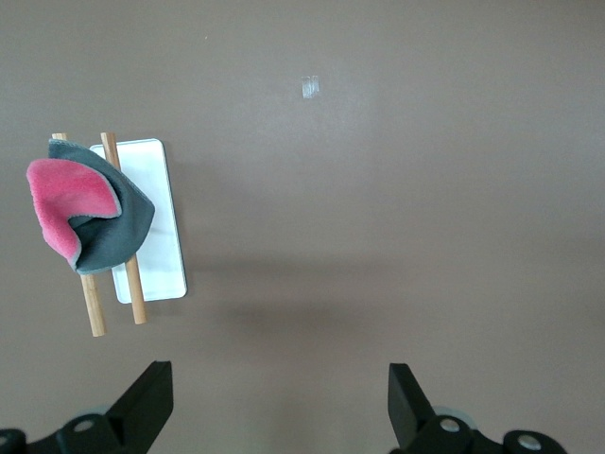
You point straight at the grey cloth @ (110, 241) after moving 21.3cm to the left and 2.8cm up.
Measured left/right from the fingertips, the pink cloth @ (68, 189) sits 22.8cm to the left.
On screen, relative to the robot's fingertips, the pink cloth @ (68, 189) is higher.
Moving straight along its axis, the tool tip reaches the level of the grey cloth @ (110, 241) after 25.5cm.
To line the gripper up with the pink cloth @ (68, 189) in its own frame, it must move 8.6cm up.
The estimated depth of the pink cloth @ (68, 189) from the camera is 36.4cm.
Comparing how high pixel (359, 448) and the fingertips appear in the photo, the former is lower.
